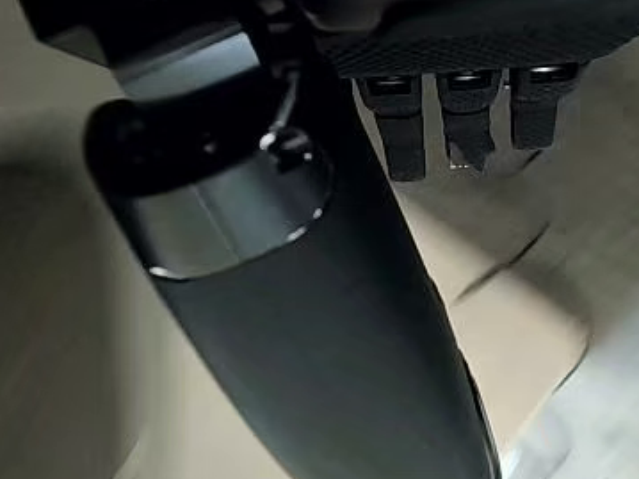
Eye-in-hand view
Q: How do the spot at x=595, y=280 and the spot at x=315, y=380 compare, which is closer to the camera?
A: The spot at x=315, y=380.
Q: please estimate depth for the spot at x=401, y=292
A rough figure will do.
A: 0.08 m.
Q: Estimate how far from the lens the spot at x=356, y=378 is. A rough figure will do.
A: 0.08 m.
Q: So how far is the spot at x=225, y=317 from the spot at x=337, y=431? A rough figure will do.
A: 0.03 m.
